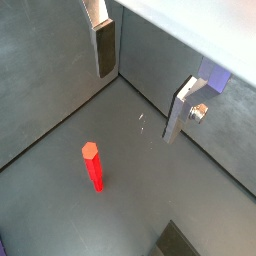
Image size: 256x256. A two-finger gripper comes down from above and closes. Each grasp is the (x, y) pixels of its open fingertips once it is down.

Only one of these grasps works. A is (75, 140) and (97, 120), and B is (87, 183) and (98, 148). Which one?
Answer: B

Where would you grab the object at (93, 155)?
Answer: [[79, 171], [106, 158]]

